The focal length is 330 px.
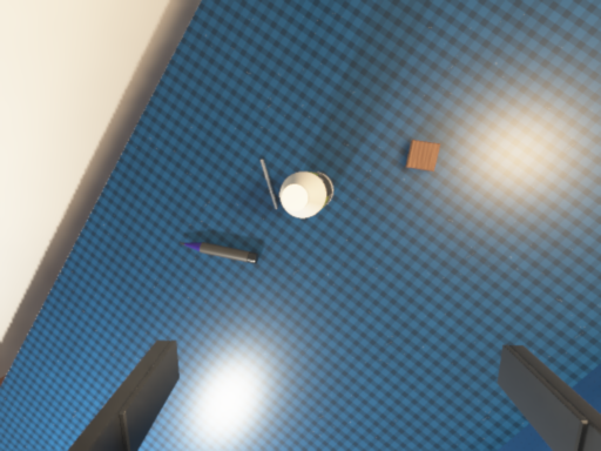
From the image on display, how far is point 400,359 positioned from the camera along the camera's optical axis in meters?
0.518

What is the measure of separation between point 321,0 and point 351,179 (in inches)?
9.91

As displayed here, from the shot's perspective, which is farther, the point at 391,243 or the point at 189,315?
the point at 189,315

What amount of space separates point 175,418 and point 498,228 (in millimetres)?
657

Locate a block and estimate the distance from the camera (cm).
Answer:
(423,155), 44.5 cm

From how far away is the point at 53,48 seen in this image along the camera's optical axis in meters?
0.562

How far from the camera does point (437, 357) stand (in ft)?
1.659

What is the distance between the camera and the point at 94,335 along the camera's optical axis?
2.085 feet

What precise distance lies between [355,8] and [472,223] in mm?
341

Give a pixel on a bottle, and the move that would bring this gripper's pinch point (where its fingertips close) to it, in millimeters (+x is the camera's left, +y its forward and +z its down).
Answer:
(305,193), offset (6, 256, -81)

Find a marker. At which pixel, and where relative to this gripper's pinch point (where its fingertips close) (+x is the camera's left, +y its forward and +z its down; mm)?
[224, 251], offset (135, 422, -2)

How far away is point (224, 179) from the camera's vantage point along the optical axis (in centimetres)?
52.9

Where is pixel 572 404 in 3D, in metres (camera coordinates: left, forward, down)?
(-0.067, 0.080, 0.044)

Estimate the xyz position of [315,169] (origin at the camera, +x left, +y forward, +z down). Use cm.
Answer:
(-2.2, 49.7, -8.5)

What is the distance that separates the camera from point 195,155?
1.748 feet

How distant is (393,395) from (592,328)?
0.296m

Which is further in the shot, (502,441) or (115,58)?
(115,58)

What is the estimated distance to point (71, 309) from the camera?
0.637 m

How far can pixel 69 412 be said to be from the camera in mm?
682

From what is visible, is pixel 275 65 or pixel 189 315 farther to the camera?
pixel 189 315
